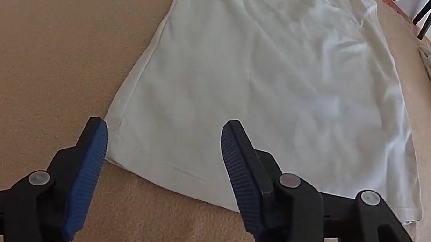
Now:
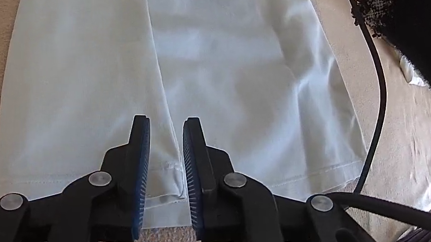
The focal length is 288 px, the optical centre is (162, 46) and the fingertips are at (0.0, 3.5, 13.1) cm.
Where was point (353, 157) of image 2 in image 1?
[412, 205]
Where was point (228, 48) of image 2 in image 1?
[352, 113]
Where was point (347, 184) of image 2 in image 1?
[406, 222]
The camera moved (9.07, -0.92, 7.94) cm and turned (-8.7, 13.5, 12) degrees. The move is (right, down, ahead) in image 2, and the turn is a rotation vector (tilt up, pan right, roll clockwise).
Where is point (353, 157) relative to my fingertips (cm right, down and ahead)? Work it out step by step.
Match in image 1: (412, 205)
Lens distortion: too large to triangulate
Estimated depth: about 20.0 cm
Right of the camera: about 16.9 cm
Down from the camera: about 9.8 cm
Offset = (right, down, depth) - fingertips = (16.9, 9.8, 20.0) - (0.0, 3.5, 13.1) = (16.9, 6.3, 6.9) cm
Is that point where the fingertips would close? no
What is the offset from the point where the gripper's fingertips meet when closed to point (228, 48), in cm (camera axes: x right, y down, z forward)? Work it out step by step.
Match in image 1: (352, 113)
Lens distortion: too large to triangulate
Estimated depth: about 21.0 cm
Right of the camera = (x - centre x) * depth / focal length = (228 - 162) * 21.0 / 288 = 4.8 cm
Down from the camera = (y - centre y) * depth / focal length = (48 - 46) * 21.0 / 288 = 0.1 cm
Offset = (right, down, depth) - fingertips = (4.8, 0.1, 21.0) - (0.0, 3.5, 13.1) = (4.8, -3.4, 7.9) cm
Is that point where the fingertips would close? no
